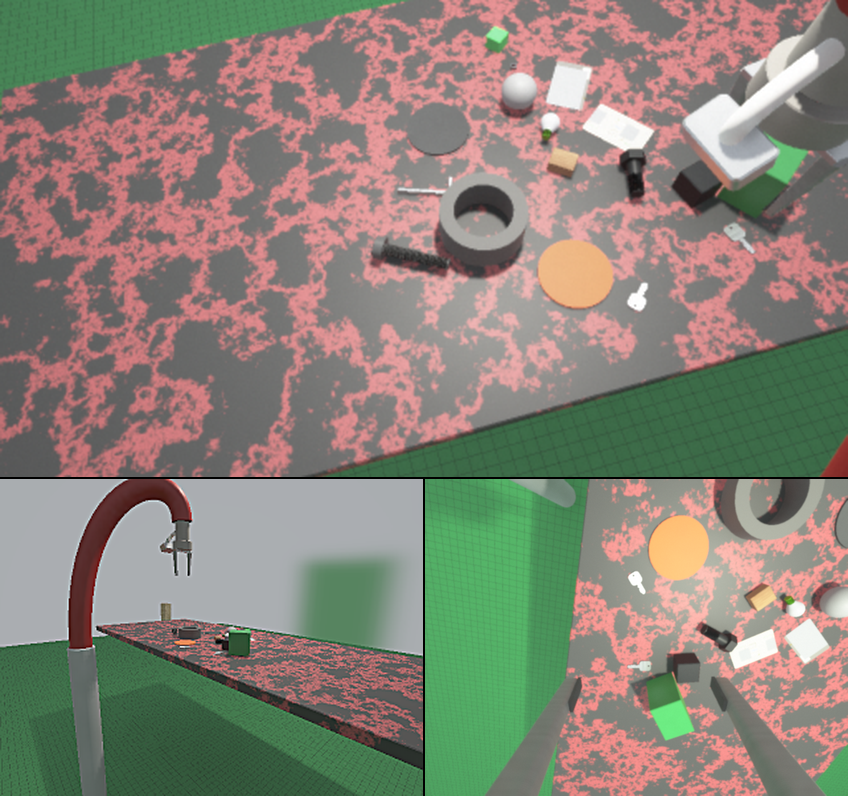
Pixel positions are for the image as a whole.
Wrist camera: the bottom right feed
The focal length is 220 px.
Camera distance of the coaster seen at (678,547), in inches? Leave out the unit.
13.6
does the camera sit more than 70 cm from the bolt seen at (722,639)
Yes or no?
no
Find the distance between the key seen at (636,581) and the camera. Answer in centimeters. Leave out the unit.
36.5
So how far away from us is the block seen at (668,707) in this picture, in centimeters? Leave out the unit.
37.0
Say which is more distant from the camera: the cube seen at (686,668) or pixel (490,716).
pixel (490,716)
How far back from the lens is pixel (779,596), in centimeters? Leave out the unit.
38.7
